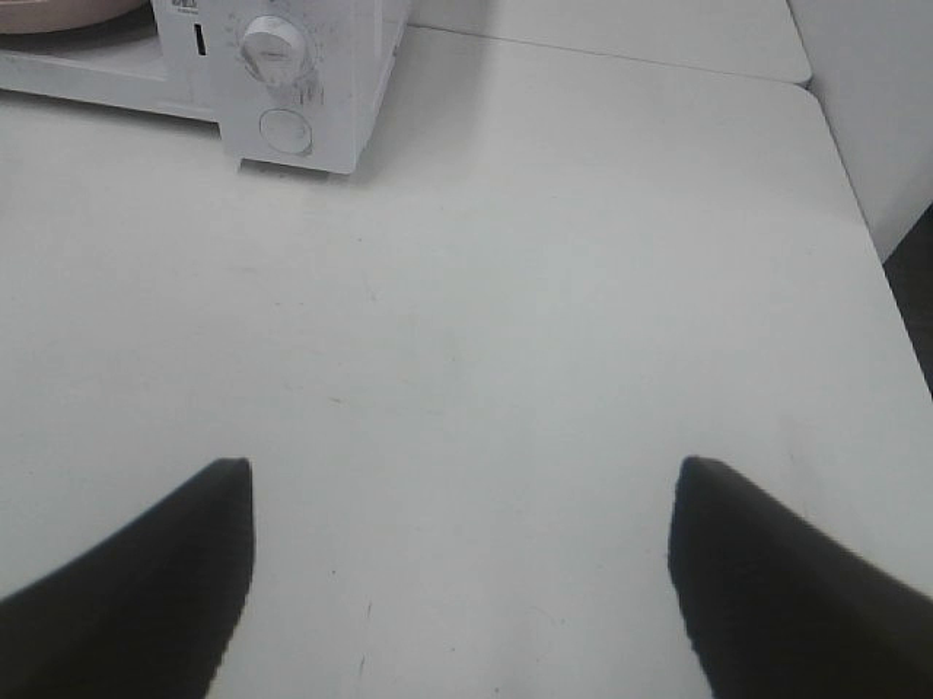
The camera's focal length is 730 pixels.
Input: How far off is the knobs @ 274,44 from the fingertips in each gripper direction?
Output: Head 10.4 centimetres left, 7.1 centimetres up and 35.8 centimetres forward.
